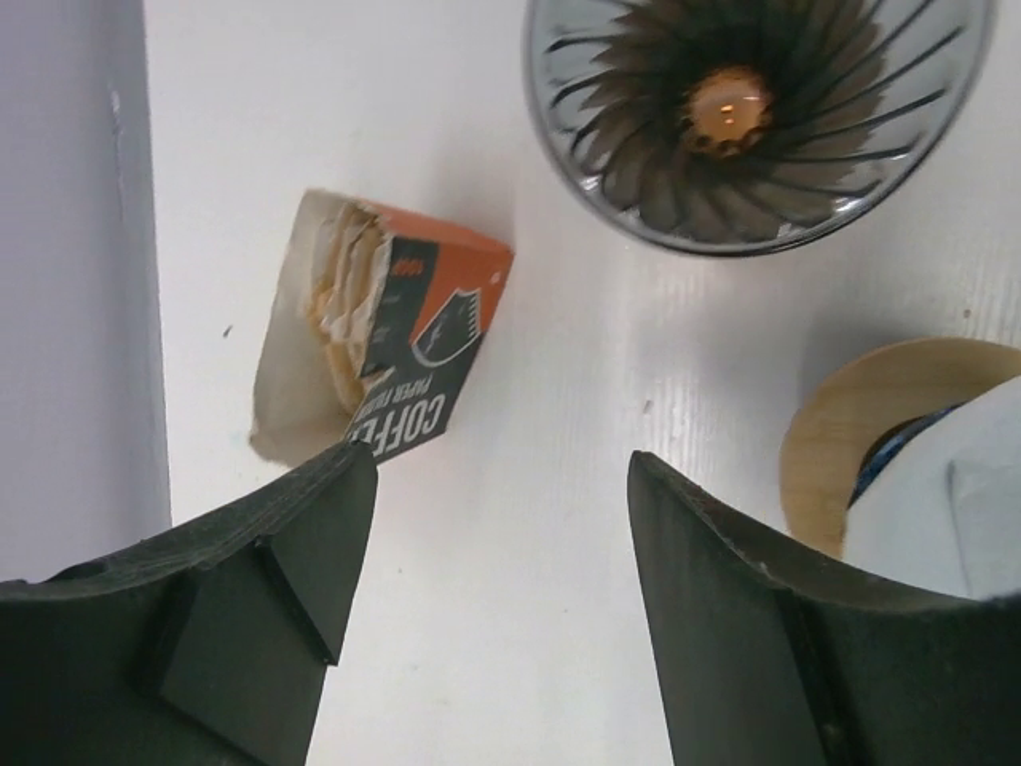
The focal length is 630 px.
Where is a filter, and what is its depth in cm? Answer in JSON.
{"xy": [718, 126], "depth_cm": 22.2}
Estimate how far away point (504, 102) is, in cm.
37.9
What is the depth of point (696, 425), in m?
0.37
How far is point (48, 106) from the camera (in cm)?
44.4
